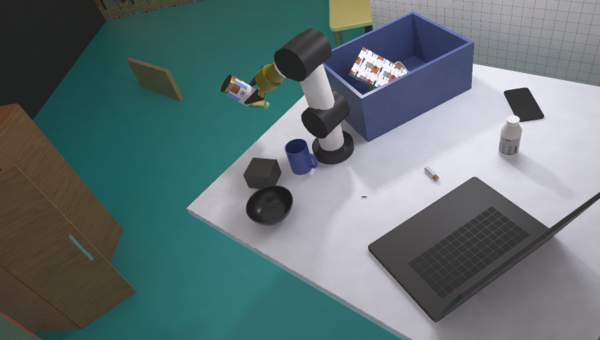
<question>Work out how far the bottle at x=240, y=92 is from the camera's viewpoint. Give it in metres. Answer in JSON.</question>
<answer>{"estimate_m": 1.46}</answer>
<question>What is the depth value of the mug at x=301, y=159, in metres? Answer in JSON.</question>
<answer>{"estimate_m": 1.28}</answer>
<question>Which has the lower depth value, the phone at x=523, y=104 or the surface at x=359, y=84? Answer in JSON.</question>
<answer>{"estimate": "phone at x=523, y=104"}</answer>
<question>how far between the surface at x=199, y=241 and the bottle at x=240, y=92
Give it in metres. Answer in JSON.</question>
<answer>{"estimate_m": 1.02}</answer>
